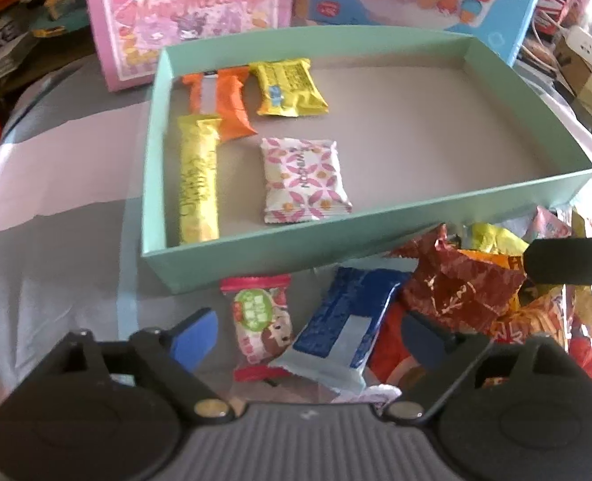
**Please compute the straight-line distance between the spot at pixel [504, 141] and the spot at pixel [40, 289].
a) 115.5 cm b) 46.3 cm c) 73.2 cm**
b)

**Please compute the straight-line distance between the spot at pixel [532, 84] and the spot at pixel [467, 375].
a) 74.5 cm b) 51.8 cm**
b)

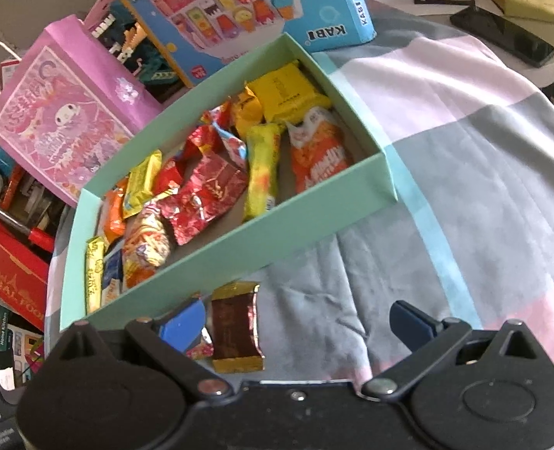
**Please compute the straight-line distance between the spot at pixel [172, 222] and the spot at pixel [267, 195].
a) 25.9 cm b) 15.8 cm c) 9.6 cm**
c)

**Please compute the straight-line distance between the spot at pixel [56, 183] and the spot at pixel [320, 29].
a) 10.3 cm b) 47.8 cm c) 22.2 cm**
b)

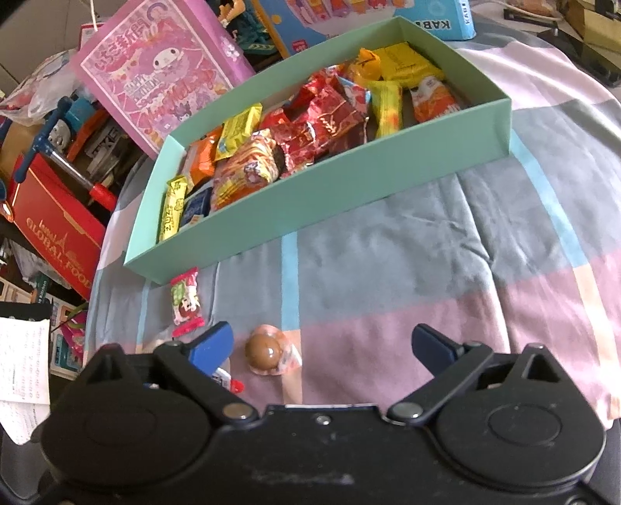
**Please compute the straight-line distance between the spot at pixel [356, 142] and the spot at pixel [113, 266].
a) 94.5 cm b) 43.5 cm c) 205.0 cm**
b)

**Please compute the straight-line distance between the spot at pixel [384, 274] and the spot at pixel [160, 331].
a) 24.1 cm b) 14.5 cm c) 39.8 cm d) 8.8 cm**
a)

